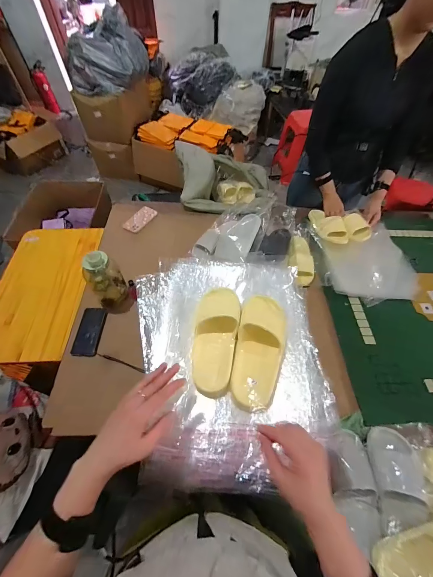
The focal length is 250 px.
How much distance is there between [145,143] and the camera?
2.300m

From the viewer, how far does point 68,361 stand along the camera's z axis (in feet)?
2.528

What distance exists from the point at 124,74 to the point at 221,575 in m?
2.619

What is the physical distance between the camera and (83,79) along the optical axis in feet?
6.242

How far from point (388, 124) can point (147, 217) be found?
1.071 m

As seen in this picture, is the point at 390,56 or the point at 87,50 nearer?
the point at 390,56

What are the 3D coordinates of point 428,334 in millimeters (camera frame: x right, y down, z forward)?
(765, 167, 911)

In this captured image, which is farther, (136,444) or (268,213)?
(268,213)

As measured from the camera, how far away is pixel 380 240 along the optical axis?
1.068 m

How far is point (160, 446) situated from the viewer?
1.429 ft

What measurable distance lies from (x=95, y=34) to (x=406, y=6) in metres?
2.047

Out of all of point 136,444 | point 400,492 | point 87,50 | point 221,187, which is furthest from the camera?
point 87,50

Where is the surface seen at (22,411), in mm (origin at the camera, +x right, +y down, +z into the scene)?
(-629, 399, 817)

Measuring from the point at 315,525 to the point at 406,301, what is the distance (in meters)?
0.923

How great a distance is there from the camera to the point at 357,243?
1.033 m

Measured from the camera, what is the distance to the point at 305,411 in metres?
0.472

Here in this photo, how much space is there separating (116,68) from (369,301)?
92.97 inches

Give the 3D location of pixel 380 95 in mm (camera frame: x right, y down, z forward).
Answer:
(600, -707, 924)

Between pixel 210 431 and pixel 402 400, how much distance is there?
0.689 meters

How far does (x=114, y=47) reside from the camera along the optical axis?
1.839 metres

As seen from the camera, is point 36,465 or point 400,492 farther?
point 36,465

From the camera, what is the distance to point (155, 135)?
2289mm

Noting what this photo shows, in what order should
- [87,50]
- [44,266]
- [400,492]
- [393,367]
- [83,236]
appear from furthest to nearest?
[87,50] → [83,236] → [44,266] → [393,367] → [400,492]
